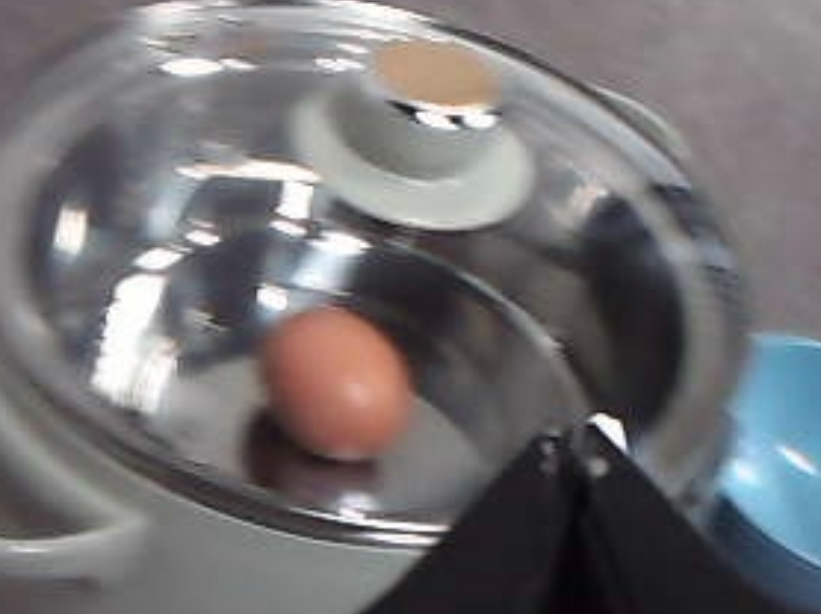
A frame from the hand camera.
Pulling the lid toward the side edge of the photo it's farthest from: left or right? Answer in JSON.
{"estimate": "right"}

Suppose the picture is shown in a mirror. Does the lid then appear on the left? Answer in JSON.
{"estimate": "no"}

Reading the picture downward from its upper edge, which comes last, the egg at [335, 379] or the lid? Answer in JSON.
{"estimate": "the egg"}

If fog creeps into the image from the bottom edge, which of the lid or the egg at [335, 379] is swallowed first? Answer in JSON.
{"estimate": "the egg"}

